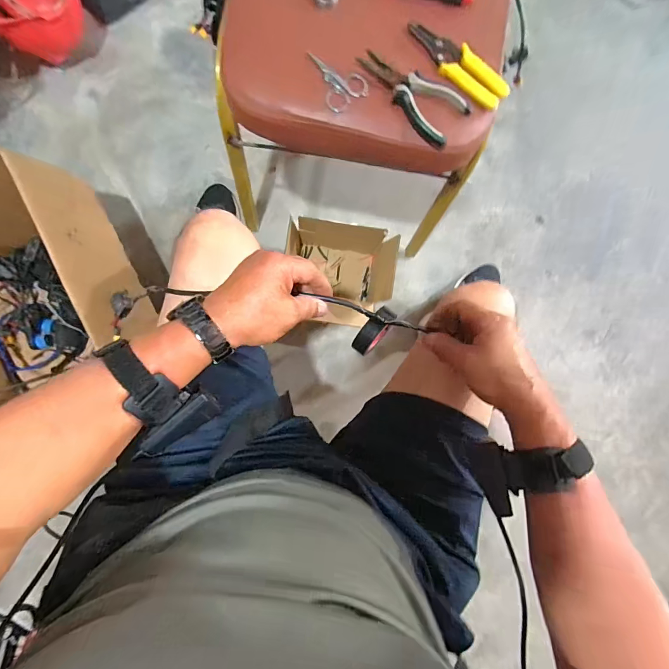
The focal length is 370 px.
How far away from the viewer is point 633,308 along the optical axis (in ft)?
3.095

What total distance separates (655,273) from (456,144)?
849mm

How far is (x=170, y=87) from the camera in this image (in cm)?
92.2

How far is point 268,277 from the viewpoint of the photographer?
0.318m

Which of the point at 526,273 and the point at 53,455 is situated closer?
the point at 53,455

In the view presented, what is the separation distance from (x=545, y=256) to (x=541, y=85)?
1.509ft

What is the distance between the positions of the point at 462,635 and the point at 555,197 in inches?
39.02

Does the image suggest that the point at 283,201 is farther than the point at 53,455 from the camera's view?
Yes

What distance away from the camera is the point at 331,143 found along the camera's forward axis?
0.491m

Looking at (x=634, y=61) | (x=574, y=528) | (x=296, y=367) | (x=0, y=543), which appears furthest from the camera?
(x=634, y=61)

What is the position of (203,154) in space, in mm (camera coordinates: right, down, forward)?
(-317, -435, 882)

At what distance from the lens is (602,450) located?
2.923 feet

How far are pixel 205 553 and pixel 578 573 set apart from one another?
0.288m

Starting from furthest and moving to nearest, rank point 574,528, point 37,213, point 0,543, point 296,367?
point 296,367 > point 37,213 > point 574,528 > point 0,543

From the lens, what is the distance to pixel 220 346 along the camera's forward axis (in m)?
0.311

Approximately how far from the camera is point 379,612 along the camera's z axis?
0.239 meters

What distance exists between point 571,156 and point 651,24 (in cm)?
47.8

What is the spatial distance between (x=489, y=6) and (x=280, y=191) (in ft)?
1.820

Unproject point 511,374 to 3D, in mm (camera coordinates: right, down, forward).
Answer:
(162, 37, 334)

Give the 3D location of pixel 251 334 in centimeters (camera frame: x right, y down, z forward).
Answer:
(-7.2, 0.0, 31.6)

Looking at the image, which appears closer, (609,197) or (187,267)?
(187,267)

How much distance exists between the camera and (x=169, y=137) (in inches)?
33.79

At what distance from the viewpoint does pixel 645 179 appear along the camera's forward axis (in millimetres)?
967
